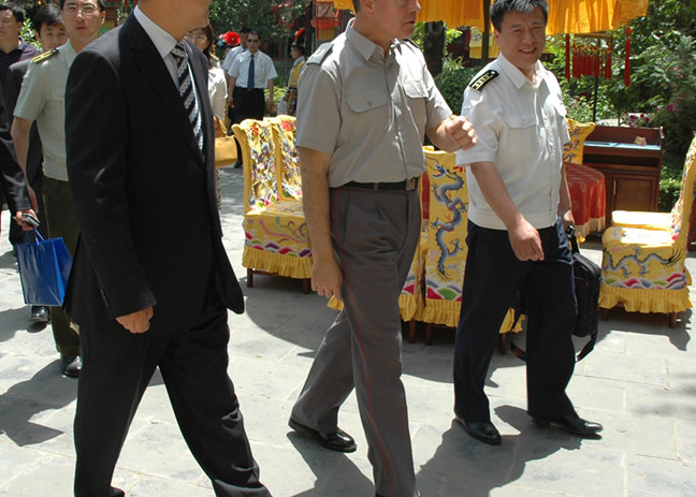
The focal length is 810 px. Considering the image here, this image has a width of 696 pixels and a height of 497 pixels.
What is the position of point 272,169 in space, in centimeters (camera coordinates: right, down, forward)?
(-60, -63, 635)

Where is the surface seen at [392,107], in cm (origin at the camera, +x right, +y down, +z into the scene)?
(15, -49, 283)

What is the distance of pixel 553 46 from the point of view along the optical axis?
14.8m

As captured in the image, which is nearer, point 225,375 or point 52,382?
point 225,375

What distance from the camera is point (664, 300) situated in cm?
529

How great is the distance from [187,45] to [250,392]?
6.79 ft

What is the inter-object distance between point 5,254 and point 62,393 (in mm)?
3030

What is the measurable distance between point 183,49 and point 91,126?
0.41 meters

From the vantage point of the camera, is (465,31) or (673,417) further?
(465,31)

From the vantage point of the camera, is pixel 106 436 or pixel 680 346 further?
pixel 680 346

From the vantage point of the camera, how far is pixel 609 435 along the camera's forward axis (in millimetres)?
3729

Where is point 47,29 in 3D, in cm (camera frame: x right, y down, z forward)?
(-186, -136, 488)

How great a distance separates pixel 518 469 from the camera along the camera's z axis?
3368 mm

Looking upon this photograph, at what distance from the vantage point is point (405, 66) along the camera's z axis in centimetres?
297

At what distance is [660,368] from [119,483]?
3.01 meters

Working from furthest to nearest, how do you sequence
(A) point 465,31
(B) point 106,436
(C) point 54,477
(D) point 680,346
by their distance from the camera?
(A) point 465,31, (D) point 680,346, (C) point 54,477, (B) point 106,436

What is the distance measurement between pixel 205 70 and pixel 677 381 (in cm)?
315

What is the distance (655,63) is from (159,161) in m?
9.03

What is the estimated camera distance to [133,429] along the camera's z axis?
3519 millimetres

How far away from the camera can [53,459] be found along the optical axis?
323cm

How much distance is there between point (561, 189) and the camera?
3.67 m

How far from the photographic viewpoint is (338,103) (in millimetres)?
2762

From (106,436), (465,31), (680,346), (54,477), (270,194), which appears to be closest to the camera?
(106,436)
